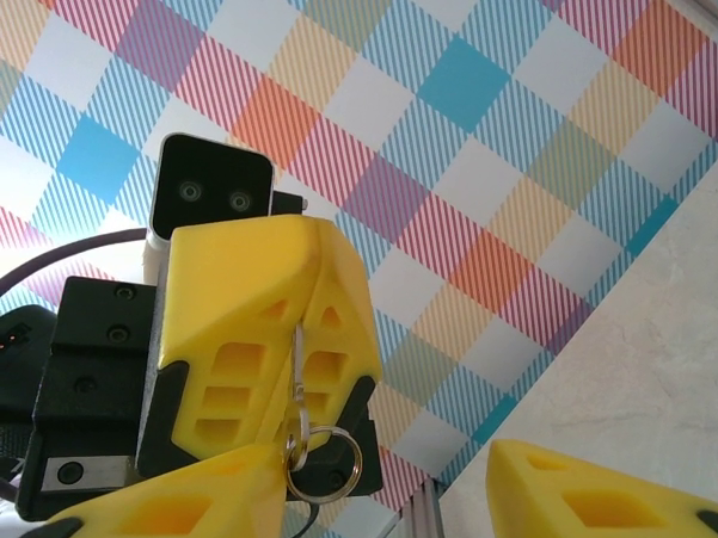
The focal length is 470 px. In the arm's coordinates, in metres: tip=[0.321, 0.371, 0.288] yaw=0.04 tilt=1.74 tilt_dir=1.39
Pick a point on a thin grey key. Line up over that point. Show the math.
Thin grey key: at (295, 359)
Going straight down, the gripper lands at: (384, 464)
Offset right in the image ≈ 0.005 m, ignoring height (the point only appears left of the landing spot because of the viewpoint)
Offset up in the image ≈ 0.008 m
Image right, in the arm's axes = (cos(yaw), sin(yaw)) = (cos(0.04), sin(0.04)) = (0.999, 0.040)
Image up, in the arm's axes = (-sin(yaw), cos(yaw)) = (-0.040, 0.999)
Move = offset right * image right + offset up * image up = 0.005 * (0.999, 0.040) + 0.008 * (-0.040, 0.999) = (0.005, 0.008) m
New position = tip + move = (0.321, 0.371) + (0.005, 0.008) = (0.326, 0.379) m
Length of the move = sqrt(0.005^2 + 0.008^2) = 0.009 m
Lined up before the move (within 0.02 m)? 0.009 < 0.02, so yes
